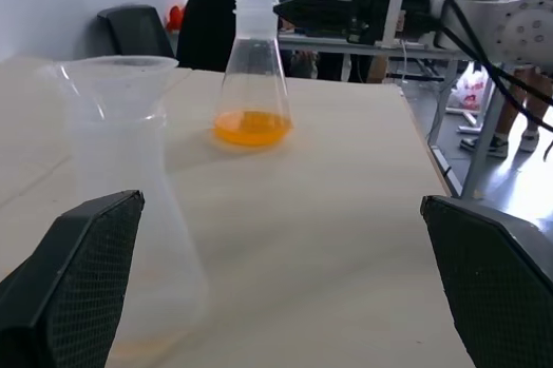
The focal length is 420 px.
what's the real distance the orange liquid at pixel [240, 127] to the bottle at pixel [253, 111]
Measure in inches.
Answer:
Somewhere around 1.0 inches.
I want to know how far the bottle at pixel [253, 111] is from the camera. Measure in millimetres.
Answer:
429 millimetres or so.
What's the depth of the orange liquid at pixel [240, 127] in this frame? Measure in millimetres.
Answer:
The depth is 444 millimetres.
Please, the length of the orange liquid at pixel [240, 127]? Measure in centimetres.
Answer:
Estimated 8.5 centimetres.
